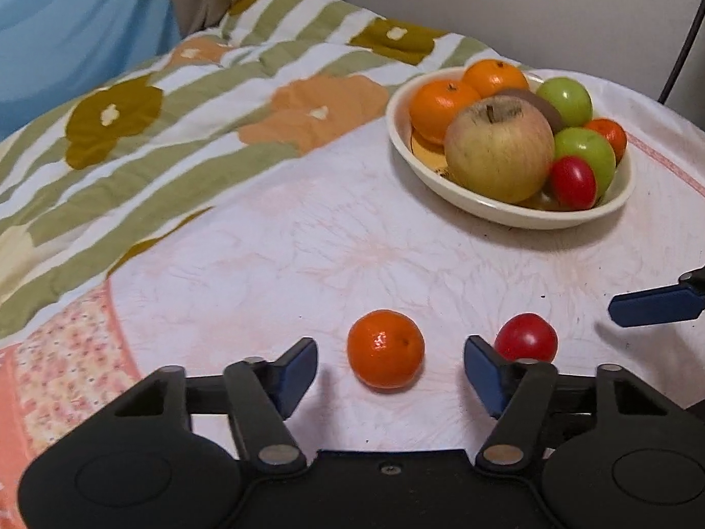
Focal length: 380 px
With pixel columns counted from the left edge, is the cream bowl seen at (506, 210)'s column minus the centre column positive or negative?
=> positive
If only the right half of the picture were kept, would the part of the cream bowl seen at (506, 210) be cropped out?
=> no
